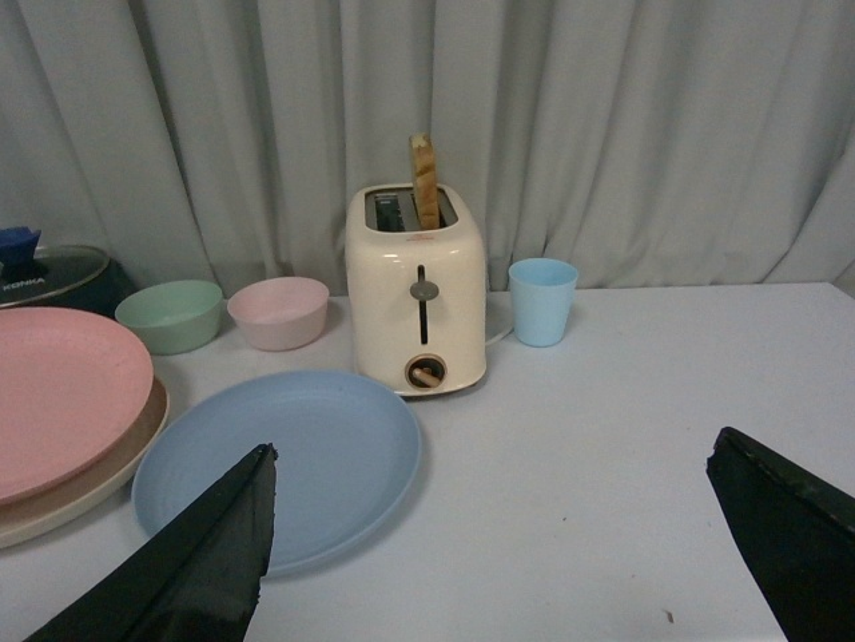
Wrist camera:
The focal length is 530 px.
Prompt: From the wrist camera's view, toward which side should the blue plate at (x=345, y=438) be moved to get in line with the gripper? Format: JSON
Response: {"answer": "right"}

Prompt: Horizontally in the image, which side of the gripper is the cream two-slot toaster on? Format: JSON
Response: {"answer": "left"}

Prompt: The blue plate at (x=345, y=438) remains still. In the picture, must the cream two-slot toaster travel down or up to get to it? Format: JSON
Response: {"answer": "down"}

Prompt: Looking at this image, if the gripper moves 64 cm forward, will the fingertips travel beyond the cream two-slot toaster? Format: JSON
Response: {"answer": true}

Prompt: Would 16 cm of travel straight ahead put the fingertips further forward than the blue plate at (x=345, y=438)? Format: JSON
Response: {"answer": false}

